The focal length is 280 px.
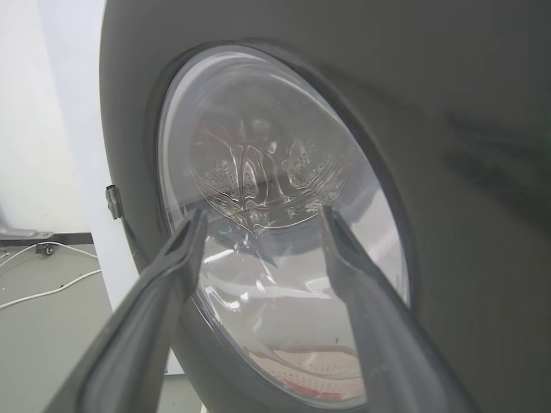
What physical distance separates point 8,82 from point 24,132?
0.516ft

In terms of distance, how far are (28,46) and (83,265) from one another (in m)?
0.710

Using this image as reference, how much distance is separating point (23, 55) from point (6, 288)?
28.35 inches

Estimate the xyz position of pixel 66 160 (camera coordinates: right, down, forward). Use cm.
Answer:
(-70.9, -15.7, 92.5)

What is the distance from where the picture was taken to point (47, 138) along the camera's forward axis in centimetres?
88.9

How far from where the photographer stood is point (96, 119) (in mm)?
362

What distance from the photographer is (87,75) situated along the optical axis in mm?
340

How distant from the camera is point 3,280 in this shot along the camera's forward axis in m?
0.880

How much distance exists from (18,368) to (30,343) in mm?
75

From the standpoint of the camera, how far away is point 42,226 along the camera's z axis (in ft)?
3.383

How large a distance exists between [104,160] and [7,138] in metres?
0.830

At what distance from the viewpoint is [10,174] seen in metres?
0.930

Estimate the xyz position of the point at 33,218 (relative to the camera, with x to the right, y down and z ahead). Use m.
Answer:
(-0.902, 0.045, 1.010)

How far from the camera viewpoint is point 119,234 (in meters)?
0.436

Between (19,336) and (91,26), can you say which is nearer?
(91,26)

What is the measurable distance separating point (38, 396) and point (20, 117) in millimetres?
808

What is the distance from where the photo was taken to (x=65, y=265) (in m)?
0.966

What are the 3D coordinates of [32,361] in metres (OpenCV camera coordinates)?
(-0.577, 0.369, 0.641)

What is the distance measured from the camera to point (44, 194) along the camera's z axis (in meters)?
0.976
